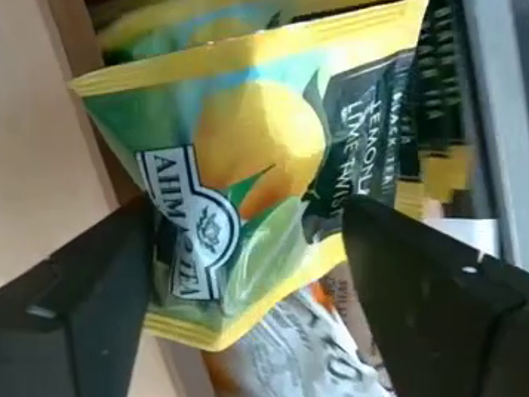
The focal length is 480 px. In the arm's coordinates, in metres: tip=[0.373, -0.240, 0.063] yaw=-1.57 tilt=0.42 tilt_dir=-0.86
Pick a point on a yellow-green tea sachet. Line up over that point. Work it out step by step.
Yellow-green tea sachet: at (260, 157)
Where the gripper would land: (261, 222)
Offset right in the image ≈ -0.007 m
Offset up in the image ≈ 0.017 m
Image right, in the arm's axes = (cos(yaw), sin(yaw)) = (cos(-1.57), sin(-1.57)) = (0.001, -1.000)
Image up, in the arm's axes = (-sin(yaw), cos(yaw)) = (1.000, 0.001)
Move = offset right × image right + offset up × image up = -0.007 × (0.001, -1.000) + 0.017 × (1.000, 0.001) = (0.017, 0.007) m
Target = tip + move = (0.373, -0.240) + (0.017, 0.007) = (0.390, -0.233) m
Length of the move = √(0.017² + 0.007²) = 0.018 m
Lined up before moving (within 0.02 m)? 0.018 < 0.02, so yes
